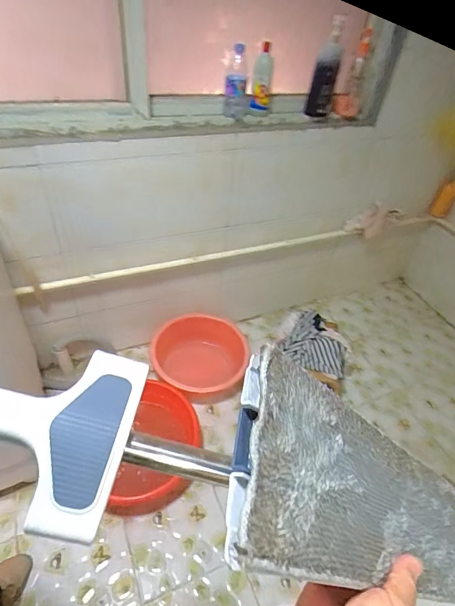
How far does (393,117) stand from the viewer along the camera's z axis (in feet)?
4.662

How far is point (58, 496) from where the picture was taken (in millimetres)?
268

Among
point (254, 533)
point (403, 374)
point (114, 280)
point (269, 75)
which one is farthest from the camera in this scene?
point (403, 374)

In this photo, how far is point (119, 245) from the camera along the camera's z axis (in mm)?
1332

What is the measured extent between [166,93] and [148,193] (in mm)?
310

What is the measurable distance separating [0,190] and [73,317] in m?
0.536

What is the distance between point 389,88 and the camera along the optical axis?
4.454 ft

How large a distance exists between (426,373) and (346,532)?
5.681ft

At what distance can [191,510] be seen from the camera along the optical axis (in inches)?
47.68

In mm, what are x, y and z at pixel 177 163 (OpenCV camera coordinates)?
(-162, -452, 1200)

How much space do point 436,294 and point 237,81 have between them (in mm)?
1673

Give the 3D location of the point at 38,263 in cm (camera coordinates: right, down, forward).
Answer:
(-62.3, -12.9, 121.6)

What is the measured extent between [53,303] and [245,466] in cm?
131.9

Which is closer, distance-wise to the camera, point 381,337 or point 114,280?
point 114,280

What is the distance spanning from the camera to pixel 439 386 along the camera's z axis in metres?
1.687

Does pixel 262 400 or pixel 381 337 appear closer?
pixel 262 400

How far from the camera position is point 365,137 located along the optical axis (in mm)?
1450

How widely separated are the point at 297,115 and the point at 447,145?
69.1 centimetres

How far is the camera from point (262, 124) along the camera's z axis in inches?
50.21

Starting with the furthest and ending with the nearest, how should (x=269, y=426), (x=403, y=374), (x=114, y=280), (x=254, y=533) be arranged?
(x=403, y=374) > (x=114, y=280) > (x=269, y=426) > (x=254, y=533)

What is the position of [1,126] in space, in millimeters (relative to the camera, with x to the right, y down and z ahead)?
(-577, -453, 946)

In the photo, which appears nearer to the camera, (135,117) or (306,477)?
(306,477)

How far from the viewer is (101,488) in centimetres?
27.7
